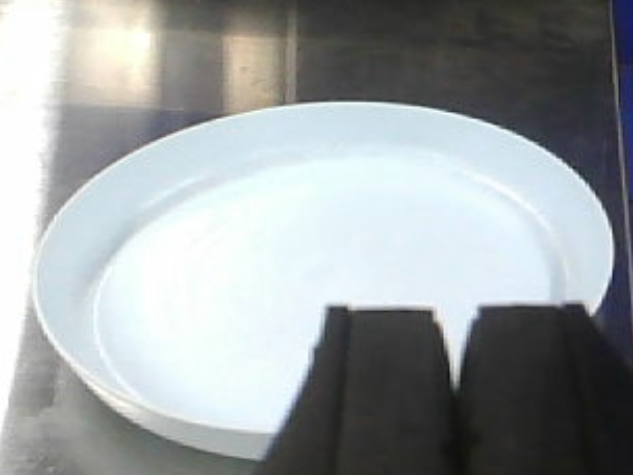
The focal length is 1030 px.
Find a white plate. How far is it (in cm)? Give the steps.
Location: (188, 273)
Edge pixels: (68, 359), (545, 150)
Size in the image = sqrt((545 - 68)^2 + (359 - 150)^2) = 521 px
Physical size ≈ 17.9 cm
Distance from the camera = focal length * physical size / size in the image = 1030 * 17.9 / 521 = 35.4 cm
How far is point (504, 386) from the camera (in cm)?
9.7
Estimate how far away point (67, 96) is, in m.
0.47
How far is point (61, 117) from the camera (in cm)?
44.8
